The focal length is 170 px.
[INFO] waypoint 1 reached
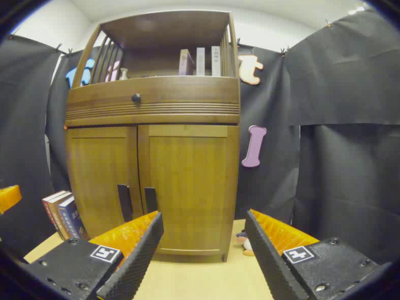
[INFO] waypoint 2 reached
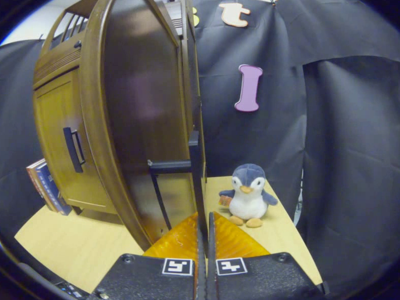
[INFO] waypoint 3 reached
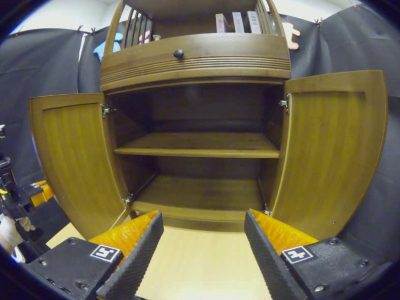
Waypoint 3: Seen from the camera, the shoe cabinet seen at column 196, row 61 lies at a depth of 35.2 cm.
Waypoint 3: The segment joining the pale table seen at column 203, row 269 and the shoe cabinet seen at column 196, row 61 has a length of 69.1 cm.
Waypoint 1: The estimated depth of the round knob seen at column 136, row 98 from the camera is 39.1 cm.
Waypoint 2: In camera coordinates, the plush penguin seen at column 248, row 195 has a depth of 44.2 cm.
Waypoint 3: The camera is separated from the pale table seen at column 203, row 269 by 39.0 cm.
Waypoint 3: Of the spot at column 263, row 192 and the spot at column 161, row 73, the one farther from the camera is the spot at column 263, row 192.
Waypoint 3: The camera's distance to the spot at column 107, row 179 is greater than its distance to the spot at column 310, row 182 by 22.1 cm.
